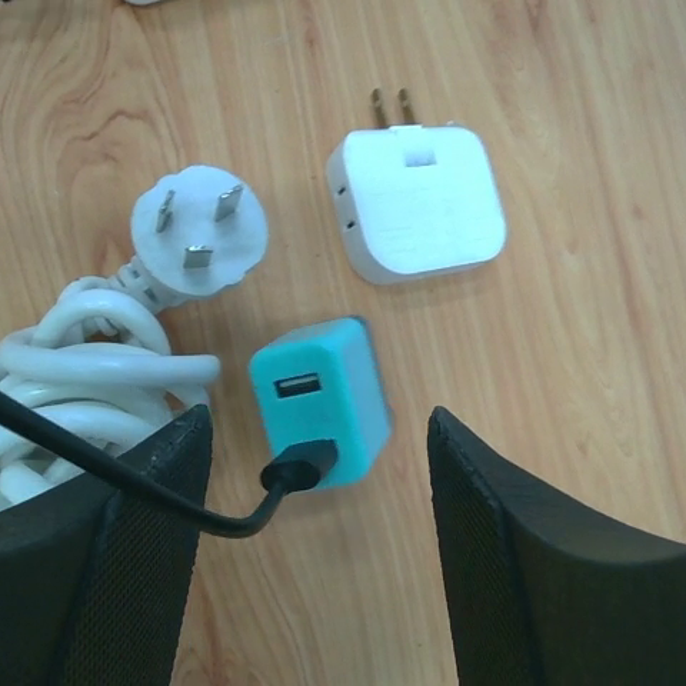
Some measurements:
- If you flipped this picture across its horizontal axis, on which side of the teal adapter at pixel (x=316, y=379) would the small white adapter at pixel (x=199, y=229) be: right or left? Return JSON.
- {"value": "left"}
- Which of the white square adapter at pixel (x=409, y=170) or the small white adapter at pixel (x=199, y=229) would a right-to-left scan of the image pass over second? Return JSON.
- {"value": "the small white adapter"}
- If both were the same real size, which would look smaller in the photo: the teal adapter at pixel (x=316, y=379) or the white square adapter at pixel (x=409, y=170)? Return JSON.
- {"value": "the white square adapter"}
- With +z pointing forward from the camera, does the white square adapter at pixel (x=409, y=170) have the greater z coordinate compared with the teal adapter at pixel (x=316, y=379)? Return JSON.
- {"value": "yes"}
